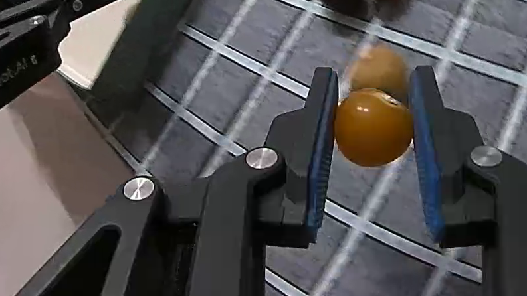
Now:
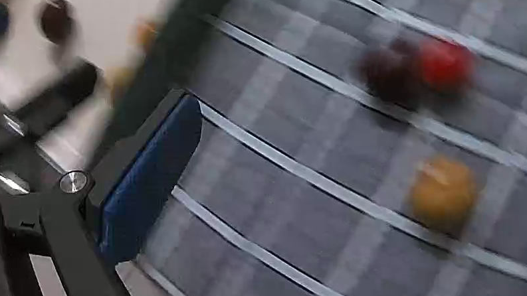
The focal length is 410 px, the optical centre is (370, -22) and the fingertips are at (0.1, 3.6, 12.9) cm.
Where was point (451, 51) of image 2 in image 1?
out of view
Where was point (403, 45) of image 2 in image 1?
out of view
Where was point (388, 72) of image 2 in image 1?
out of view
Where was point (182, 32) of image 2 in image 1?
out of view
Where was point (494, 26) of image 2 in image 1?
out of view
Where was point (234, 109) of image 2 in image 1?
[224, 32]
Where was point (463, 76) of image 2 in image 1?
out of view
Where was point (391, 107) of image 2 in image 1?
[341, 16]
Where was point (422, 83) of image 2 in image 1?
out of view
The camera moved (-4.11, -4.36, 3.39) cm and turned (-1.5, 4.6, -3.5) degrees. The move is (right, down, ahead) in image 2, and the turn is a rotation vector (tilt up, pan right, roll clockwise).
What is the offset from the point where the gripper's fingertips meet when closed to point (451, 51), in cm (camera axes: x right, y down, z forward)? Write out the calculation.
In image 1: out of view, so can't triangulate
Estimated depth ≈ 16.6 cm
Right of the camera = (x − centre x) × depth ÷ focal length = (451 − 370) × 16.6 ÷ 410 = 3.3 cm
Down from the camera = (y − centre y) × depth ÷ focal length = (51 − (-22)) × 16.6 ÷ 410 = 3.0 cm
Offset = (right, down, depth) − fingertips = (3.3, 3.0, 16.6) − (0.1, 3.6, 12.9) = (3.2, -0.6, 3.7) cm
Is that point where the fingertips would close? no
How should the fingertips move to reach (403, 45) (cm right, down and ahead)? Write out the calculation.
In image 1: out of view, so can't triangulate
Estimated depth ≈ 17.1 cm
Right of the camera = (x − centre x) × depth ÷ focal length = (403 − 370) × 17.1 ÷ 410 = 1.4 cm
Down from the camera = (y − centre y) × depth ÷ focal length = (45 − (-22)) × 17.1 ÷ 410 = 2.8 cm
Offset = (right, down, depth) − fingertips = (1.4, 2.8, 17.1) − (0.1, 3.6, 12.9) = (1.3, -0.8, 4.2) cm
Is that point where the fingertips would close? no
